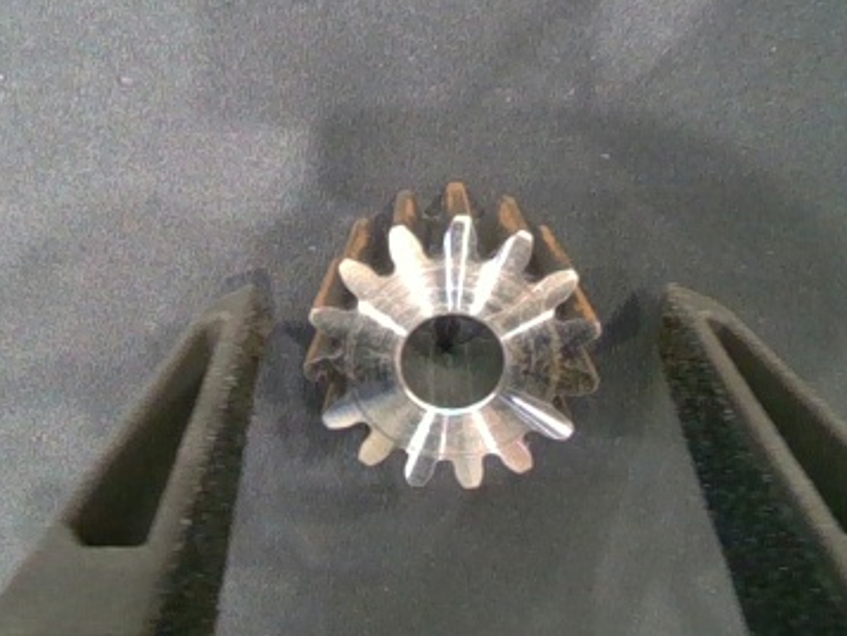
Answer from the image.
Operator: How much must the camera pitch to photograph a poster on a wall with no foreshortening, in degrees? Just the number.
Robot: 70
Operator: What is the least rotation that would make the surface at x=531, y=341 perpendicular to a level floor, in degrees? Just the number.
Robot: 83
